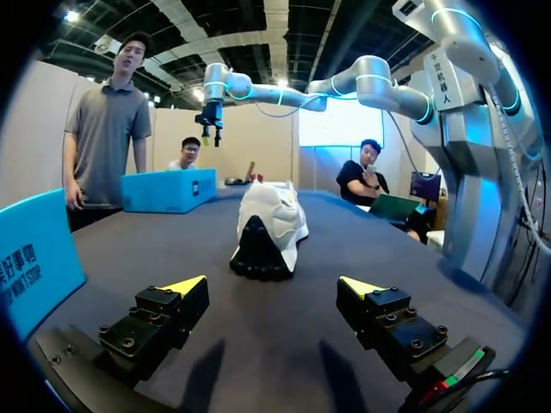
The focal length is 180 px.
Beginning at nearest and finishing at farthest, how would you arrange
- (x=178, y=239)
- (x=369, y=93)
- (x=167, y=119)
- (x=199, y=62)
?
(x=178, y=239) < (x=369, y=93) < (x=167, y=119) < (x=199, y=62)

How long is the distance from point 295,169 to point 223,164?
3.592 feet

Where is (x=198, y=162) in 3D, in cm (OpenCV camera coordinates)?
(-123.1, -78.4, 271.1)

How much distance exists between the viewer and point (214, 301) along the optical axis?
7.15 inches

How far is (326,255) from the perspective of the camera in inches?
12.00

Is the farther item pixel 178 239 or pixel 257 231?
pixel 178 239

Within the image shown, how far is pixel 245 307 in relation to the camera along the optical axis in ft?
0.58

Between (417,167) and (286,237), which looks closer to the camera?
(286,237)

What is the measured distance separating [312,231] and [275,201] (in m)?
0.23

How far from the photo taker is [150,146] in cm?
202.9

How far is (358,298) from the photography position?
3.14 inches

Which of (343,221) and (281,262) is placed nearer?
(281,262)

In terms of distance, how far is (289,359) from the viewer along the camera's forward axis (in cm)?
11.3

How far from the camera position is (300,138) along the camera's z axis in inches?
85.67

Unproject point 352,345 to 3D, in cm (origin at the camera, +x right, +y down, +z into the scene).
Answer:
(7.1, 12.2, 11.9)

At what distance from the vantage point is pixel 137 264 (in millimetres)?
227

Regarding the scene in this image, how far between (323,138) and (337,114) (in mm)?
352

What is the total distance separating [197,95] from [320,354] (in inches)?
267.81

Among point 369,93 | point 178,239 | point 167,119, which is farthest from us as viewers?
point 167,119

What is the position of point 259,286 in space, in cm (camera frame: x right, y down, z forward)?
(-1.9, 9.7, 21.6)

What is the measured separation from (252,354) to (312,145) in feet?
7.30

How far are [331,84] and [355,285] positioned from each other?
0.78 metres

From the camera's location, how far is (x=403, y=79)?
10.230 feet
